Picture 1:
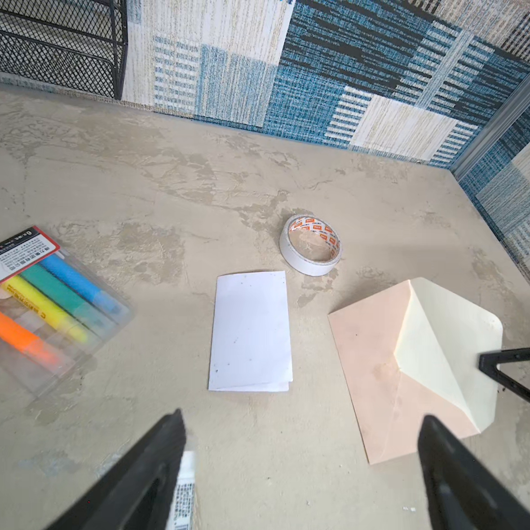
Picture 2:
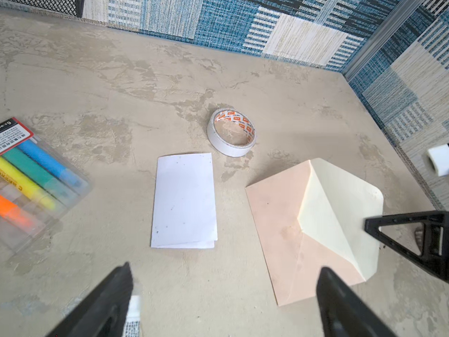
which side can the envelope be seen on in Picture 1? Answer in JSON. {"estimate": "right"}
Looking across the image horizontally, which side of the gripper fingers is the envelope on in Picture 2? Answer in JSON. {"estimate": "right"}
